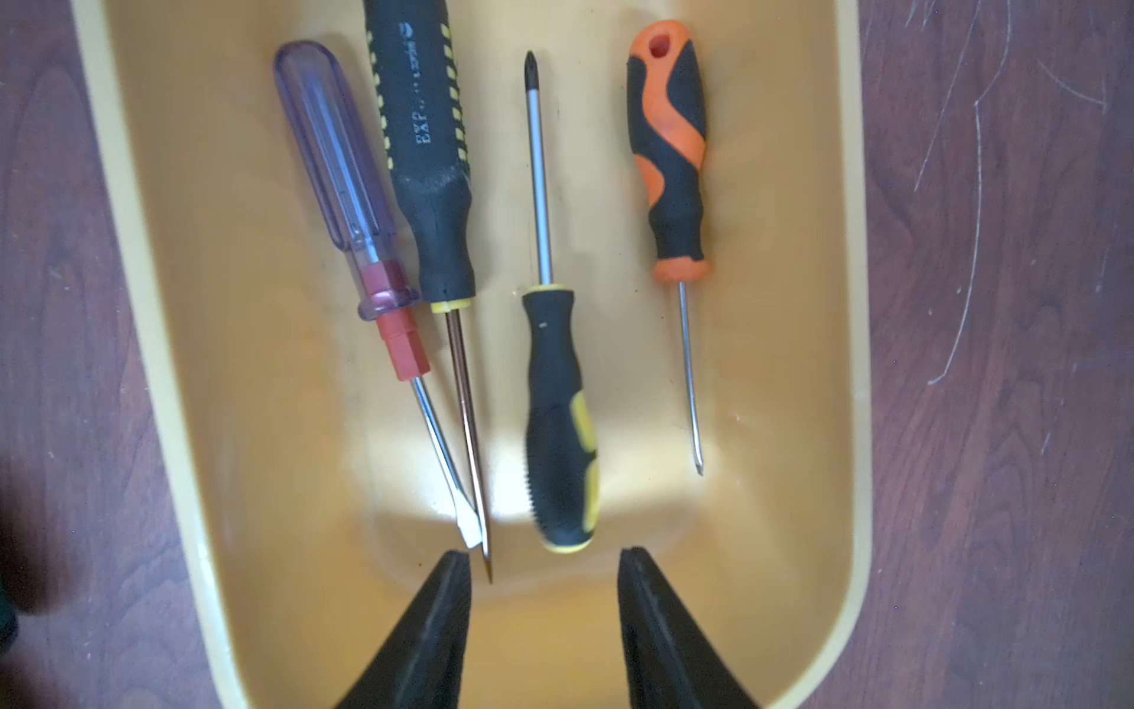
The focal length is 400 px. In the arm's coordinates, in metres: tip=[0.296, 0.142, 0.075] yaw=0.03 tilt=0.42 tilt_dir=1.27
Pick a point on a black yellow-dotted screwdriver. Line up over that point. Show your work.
Black yellow-dotted screwdriver: at (561, 432)
Where the gripper would land: (536, 509)
Offset right in the picture ≈ 0.008 m
Offset up in the picture ≈ 0.023 m
Picture right, in the arm's axes = (cos(yaw), sin(yaw)) = (cos(0.03), sin(0.03)) = (1.000, 0.030)
Picture up, in the arm's axes = (-sin(yaw), cos(yaw)) = (-0.030, 1.000)
Move = offset right · picture right + offset up · picture up = 0.008 · (1.000, 0.030) + 0.023 · (-0.030, 1.000) = (0.007, 0.023) m
Target = tip + move = (0.296, 0.142) + (0.007, 0.023) = (0.303, 0.165) m
Length of the move = √(0.007² + 0.023²) = 0.024 m
Lined up already (within 0.02 m)? 0.024 ≥ 0.02, so no
